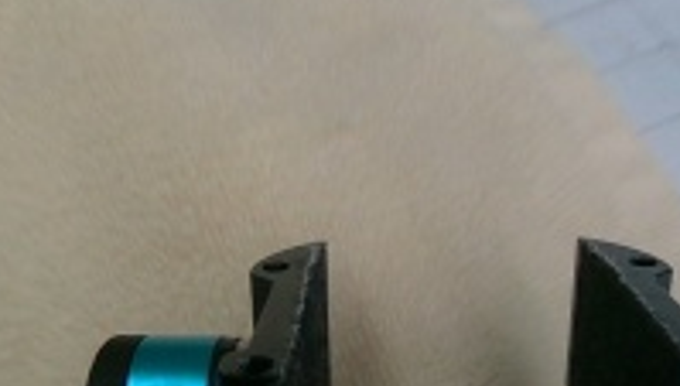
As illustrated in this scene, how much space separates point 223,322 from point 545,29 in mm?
114

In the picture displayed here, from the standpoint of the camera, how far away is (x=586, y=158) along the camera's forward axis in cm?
17.7

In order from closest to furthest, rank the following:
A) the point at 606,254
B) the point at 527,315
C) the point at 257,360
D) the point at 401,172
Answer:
the point at 257,360
the point at 606,254
the point at 527,315
the point at 401,172

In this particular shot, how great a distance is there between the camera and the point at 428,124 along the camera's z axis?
18.5 cm

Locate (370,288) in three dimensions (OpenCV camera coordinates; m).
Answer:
(0.007, 0.021, 0.161)

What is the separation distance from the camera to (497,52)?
196 mm

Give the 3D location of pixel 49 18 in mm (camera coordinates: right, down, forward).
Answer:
(-79, -47, 212)

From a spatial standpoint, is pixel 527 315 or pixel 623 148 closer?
pixel 527 315

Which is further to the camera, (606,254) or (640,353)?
(606,254)

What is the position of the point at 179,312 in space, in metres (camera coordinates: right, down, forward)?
(-0.034, 0.026, 0.160)

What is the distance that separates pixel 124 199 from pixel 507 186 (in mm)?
90

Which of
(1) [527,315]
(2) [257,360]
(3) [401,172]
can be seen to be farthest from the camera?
(3) [401,172]

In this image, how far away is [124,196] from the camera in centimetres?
17.8

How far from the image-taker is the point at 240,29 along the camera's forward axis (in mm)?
206

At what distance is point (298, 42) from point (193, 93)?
31 millimetres

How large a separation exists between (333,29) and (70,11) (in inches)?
2.86

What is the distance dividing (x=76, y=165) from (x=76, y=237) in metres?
0.02

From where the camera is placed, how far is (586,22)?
0.20m

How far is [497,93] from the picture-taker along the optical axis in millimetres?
189

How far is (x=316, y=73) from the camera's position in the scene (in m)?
0.20

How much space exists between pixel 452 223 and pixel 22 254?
98mm

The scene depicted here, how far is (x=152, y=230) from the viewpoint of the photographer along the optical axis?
172mm

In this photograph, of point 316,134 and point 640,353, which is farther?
point 316,134
